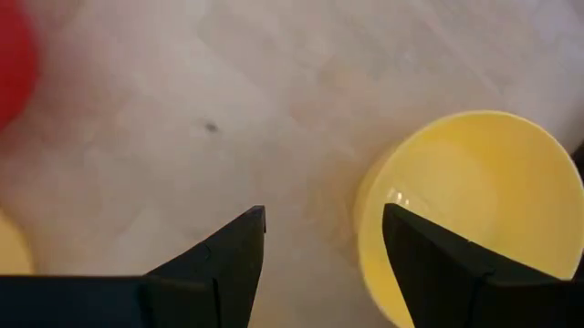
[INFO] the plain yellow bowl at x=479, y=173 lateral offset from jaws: right 108 millimeters
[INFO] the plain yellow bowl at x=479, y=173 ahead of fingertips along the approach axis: 77 millimeters
